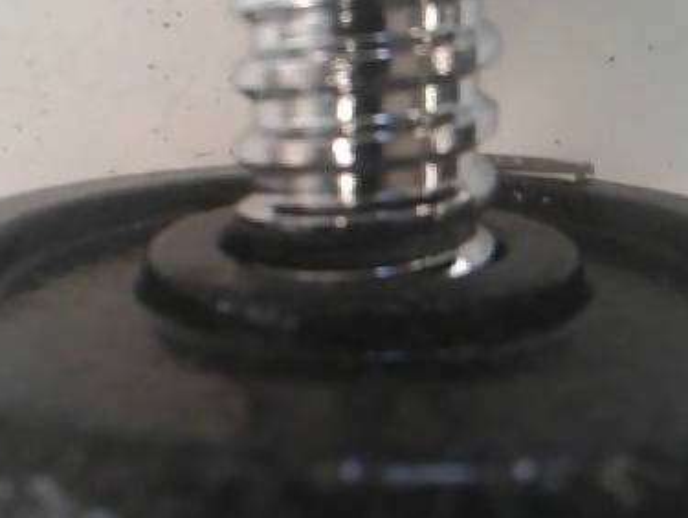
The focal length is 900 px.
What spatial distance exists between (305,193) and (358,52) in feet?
0.053

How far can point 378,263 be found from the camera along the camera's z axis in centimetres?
9.6

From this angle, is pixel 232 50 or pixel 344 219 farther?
pixel 232 50

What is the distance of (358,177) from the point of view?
96 millimetres

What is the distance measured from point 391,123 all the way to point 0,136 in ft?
0.231

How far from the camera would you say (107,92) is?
13.6 centimetres

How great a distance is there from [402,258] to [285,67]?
0.024 m

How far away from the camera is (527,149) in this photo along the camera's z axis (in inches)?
5.71

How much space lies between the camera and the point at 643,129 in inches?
5.74

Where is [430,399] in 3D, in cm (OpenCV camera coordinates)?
(0.8, 1.2, 7.9)

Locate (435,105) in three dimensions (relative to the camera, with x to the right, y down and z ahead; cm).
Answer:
(1.0, -1.6, 9.6)

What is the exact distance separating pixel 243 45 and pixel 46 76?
30 millimetres

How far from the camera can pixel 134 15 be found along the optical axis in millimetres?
135

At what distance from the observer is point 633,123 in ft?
0.477

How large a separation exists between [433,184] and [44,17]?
0.071m

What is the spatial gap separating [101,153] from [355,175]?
0.057 m

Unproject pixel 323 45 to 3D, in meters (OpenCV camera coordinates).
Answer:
(-0.002, -0.023, 0.094)

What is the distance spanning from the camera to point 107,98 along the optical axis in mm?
136

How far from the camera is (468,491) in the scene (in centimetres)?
6.7
